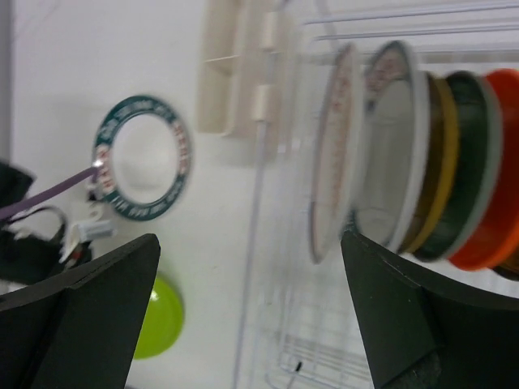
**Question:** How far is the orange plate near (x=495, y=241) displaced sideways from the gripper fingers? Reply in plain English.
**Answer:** 156 millimetres to the right to line up with the orange plate.

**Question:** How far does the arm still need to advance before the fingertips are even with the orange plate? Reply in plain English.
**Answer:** That'd be 27 millimetres.

